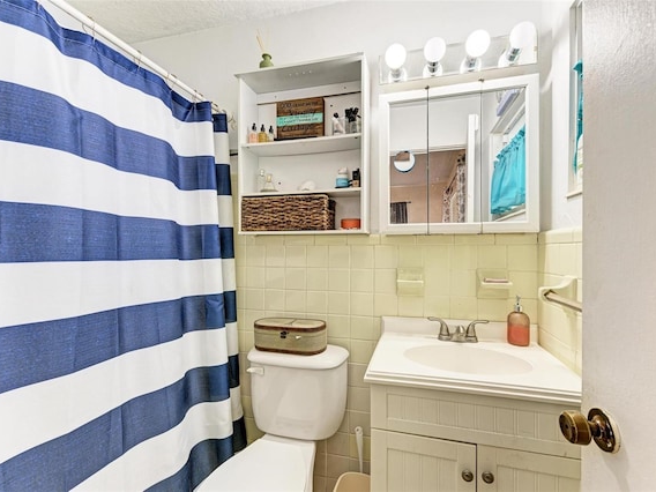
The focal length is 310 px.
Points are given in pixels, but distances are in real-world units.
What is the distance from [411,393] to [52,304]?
1.03 metres

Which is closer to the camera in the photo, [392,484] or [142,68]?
[392,484]

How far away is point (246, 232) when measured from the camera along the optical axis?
1386 mm

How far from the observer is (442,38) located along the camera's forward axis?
1309 millimetres

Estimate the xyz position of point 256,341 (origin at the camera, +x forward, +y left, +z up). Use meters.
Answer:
(1.37, 0.31, -0.42)

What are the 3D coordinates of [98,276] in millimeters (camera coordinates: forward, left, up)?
(983, 705, -94)

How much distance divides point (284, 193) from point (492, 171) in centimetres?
86

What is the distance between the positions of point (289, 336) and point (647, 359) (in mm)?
1126

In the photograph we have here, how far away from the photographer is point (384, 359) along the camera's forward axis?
104cm

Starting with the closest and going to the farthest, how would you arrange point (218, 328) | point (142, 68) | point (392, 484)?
point (392, 484), point (142, 68), point (218, 328)

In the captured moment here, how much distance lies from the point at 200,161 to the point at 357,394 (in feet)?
4.10

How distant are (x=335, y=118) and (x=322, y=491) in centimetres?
170

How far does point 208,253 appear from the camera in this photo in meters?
1.38

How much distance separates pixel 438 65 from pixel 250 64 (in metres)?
0.92

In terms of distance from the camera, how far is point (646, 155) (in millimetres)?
363

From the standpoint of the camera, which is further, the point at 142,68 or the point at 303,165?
the point at 303,165

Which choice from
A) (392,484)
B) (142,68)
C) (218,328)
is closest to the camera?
(392,484)

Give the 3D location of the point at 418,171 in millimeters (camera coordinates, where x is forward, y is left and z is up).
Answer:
(1284, -380, 311)

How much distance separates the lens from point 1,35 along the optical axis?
780 millimetres

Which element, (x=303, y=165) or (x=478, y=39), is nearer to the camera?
(x=478, y=39)

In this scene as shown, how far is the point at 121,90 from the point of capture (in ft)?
3.54

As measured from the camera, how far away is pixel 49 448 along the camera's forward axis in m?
0.85

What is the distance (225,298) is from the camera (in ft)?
4.94
